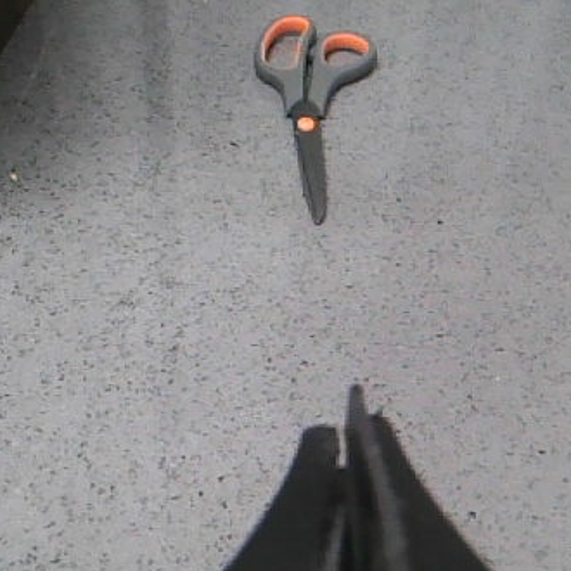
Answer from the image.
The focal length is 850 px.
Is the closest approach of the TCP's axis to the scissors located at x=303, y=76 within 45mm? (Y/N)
Y.
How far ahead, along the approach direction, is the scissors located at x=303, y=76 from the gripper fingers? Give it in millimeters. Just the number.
434
